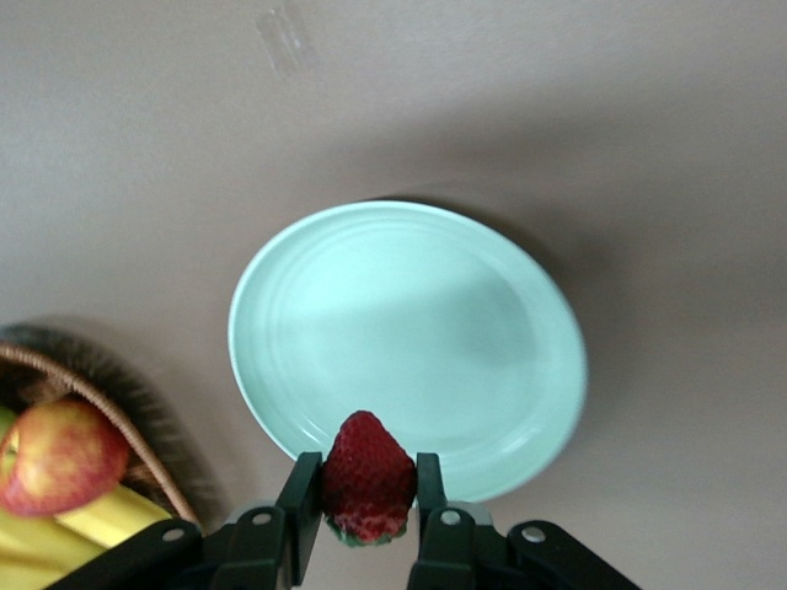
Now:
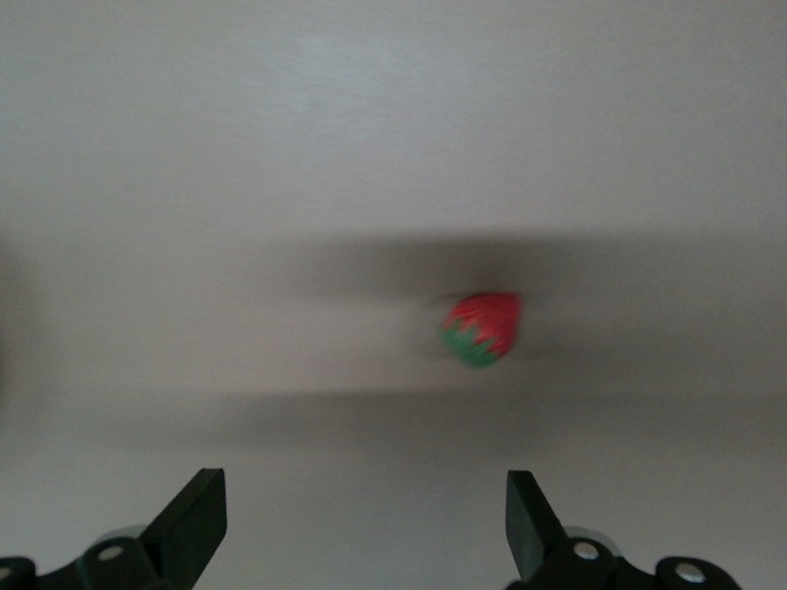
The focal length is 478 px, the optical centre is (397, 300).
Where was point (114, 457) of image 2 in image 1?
[701, 424]
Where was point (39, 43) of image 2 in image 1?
[681, 17]
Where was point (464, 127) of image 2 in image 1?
out of view
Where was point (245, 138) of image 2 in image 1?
out of view
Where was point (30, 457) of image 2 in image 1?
[608, 435]
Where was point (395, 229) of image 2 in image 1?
out of view
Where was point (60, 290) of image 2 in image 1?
[665, 275]
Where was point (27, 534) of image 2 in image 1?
[597, 498]
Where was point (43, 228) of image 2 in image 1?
[655, 216]
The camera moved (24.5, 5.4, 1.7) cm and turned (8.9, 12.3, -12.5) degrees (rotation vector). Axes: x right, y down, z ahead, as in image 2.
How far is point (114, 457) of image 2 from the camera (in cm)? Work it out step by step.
In image 1: (701, 424)
Lens distortion: small
Without the rotation = (701, 424) rotated by (-8.9, -12.3, 12.5) degrees = (547, 541)
Shift in x = 547 - 114 = 433 px
Pixels from centre = 547 - 397 = 150 px
Depth = (focal length · move right - pixels from centre · move ahead) / shift = (478 · 24.5 - 150 · 1.7) / 433 = (11711 - 255) / 433 = 11456 / 433 = 26.5 cm
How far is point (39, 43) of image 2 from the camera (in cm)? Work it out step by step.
In image 1: (681, 17)
Lens distortion: small
Without the rotation = (681, 17) rotated by (-8.9, -12.3, 12.5) degrees = (581, 177)
Shift in x = 581 - 39 = 542 px
Pixels from centre = 581 - 397 = 184 px
Depth = (focal length · move right - pixels from centre · move ahead) / shift = (478 · 24.5 - 184 · 1.7) / 542 = (11711 - 312.8) / 542 = 11398.2 / 542 = 21.0 cm
